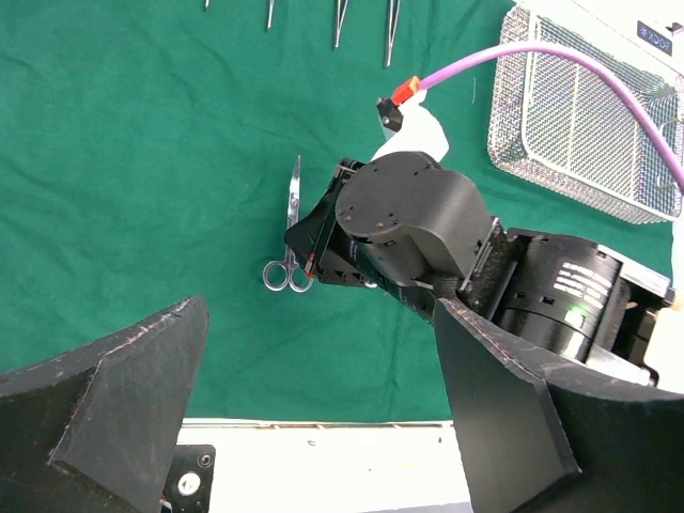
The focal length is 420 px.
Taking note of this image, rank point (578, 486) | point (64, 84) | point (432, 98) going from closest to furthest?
point (578, 486) → point (64, 84) → point (432, 98)

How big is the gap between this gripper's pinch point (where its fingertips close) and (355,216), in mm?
83

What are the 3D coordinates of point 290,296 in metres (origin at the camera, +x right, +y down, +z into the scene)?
(-0.046, 0.038, 0.443)

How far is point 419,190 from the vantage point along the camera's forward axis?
20.5 centimetres

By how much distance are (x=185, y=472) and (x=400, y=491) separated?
24.9 centimetres

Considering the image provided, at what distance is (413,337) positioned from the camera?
1.642ft

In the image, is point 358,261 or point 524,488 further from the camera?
point 358,261

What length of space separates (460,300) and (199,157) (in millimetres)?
301

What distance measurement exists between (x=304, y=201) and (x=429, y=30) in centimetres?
29.0

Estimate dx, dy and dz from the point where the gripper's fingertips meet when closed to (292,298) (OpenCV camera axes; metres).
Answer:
(-0.039, 0.023, 0.294)

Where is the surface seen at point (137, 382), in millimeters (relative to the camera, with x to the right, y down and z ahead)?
(-47, 29, 100)

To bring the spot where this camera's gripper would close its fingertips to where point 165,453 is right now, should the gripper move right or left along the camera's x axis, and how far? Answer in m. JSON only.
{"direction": "left", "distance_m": 0.042}

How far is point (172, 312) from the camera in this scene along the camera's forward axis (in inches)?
4.91

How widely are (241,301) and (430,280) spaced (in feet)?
0.79

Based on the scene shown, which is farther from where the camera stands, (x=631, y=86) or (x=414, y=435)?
(x=631, y=86)

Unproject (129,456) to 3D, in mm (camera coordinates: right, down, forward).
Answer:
(-47, 45, 96)

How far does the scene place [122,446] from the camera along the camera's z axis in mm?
93

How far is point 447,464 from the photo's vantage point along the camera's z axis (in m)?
0.52

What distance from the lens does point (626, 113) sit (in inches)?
27.30

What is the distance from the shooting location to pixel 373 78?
498 millimetres

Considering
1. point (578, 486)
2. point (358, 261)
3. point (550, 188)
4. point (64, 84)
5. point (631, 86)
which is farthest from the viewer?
point (631, 86)

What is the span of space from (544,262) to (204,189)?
315 mm

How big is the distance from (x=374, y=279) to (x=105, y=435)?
0.743 ft

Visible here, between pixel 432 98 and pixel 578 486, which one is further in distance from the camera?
pixel 432 98

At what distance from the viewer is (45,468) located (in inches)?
2.73

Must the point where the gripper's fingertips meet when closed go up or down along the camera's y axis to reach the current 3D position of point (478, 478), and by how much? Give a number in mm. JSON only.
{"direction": "down", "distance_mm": 38}

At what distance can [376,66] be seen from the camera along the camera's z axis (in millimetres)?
501
